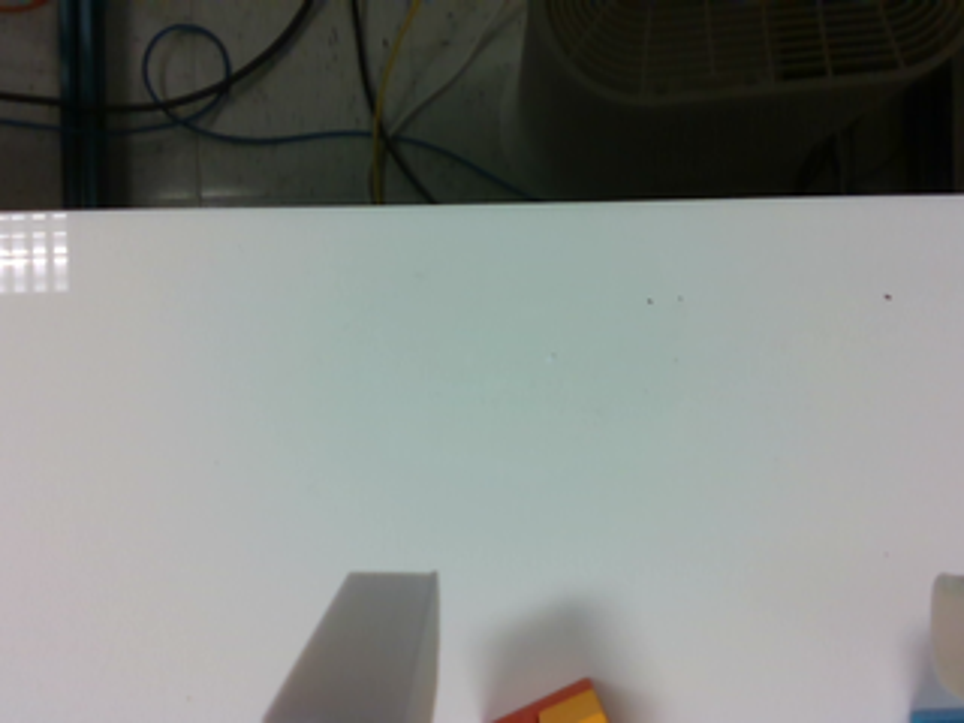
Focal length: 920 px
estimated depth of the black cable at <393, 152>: 1.21 m
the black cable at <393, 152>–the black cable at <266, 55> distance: 0.21 m
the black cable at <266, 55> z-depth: 1.21 m
